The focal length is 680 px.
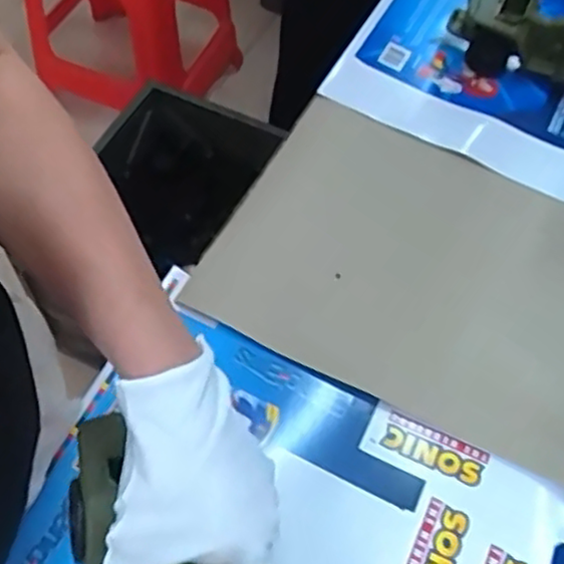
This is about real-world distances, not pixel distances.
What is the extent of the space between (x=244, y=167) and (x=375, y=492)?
0.807 metres

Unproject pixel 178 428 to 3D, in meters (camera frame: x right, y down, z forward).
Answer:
(-0.048, 0.068, 0.317)

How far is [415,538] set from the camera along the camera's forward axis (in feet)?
1.602

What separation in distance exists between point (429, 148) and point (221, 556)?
0.484 m

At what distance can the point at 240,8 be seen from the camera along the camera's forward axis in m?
1.790

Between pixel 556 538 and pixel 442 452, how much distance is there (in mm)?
98

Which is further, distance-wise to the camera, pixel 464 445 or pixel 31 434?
pixel 464 445

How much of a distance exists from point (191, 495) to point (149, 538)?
1.05 inches

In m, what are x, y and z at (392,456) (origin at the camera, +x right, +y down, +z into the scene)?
(0.084, 0.132, 0.519)

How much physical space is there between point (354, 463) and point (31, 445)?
237 mm

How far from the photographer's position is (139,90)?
1249mm

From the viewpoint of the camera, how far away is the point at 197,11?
1.589m

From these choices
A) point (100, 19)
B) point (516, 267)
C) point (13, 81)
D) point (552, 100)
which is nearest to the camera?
point (13, 81)

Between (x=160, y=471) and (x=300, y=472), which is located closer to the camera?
(x=160, y=471)

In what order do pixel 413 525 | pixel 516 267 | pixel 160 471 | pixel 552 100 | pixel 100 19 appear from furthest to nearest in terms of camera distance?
pixel 100 19 → pixel 552 100 → pixel 516 267 → pixel 413 525 → pixel 160 471

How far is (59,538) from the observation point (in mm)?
474

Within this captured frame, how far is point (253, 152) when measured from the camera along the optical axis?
3.941 feet

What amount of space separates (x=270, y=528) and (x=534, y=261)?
0.419 m

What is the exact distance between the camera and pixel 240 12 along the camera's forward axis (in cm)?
179.9

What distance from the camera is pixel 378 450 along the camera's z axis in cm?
52.1

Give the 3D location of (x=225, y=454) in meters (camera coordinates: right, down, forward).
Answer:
(-0.028, 0.085, 0.339)

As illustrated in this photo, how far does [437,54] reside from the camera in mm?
755

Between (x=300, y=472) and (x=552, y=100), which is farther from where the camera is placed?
(x=552, y=100)
